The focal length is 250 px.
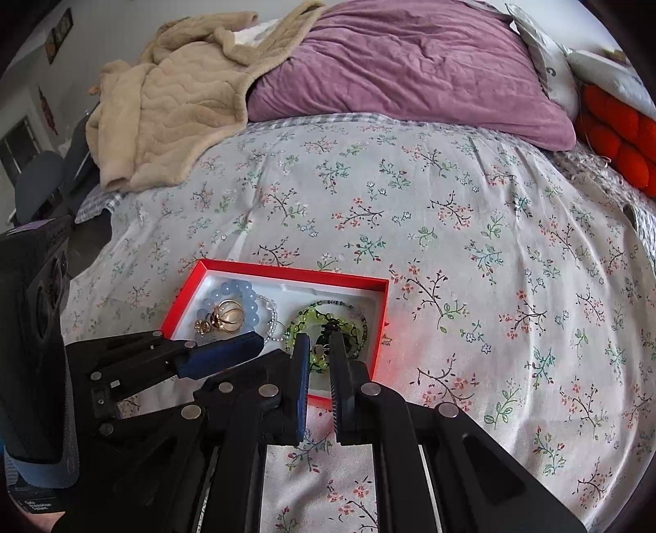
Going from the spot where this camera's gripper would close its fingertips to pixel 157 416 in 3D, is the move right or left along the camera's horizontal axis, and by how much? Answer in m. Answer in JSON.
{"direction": "left", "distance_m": 0.052}

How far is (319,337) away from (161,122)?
0.734 meters

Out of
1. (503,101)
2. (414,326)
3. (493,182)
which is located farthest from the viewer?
(503,101)

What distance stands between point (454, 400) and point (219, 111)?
69.2 cm

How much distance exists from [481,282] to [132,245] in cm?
58.5

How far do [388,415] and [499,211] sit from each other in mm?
291

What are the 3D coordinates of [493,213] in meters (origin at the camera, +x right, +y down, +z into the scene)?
(0.206, -0.076, 0.244)

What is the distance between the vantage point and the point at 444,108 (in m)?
0.380

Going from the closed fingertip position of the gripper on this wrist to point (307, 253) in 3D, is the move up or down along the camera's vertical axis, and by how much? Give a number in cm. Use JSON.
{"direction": "up", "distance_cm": 6.2}

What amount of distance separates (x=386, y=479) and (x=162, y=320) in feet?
0.945

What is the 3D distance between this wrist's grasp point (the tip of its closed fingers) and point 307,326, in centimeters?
6.1

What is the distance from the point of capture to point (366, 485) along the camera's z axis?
0.133 m

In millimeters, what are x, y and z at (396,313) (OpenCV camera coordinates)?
(68, 33, 218)

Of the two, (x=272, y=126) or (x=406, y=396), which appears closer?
(x=406, y=396)

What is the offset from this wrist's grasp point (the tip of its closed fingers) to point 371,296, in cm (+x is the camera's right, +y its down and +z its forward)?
(3.7, -2.2, 5.9)

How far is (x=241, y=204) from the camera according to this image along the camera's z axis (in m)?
0.355

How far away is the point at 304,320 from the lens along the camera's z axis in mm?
188

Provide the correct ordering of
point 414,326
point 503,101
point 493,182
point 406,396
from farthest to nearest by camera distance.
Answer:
point 503,101 → point 493,182 → point 414,326 → point 406,396

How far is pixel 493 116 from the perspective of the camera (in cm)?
34.7

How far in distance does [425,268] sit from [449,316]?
0.180 ft

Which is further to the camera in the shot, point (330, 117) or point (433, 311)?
point (330, 117)

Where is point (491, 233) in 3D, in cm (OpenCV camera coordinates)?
(19.4, -5.0, 23.7)

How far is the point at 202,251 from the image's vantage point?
1.010 feet

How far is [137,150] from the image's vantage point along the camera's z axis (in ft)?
1.751

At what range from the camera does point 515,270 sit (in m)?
0.205

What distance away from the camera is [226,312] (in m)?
0.199

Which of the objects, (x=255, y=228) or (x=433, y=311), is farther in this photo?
(x=255, y=228)
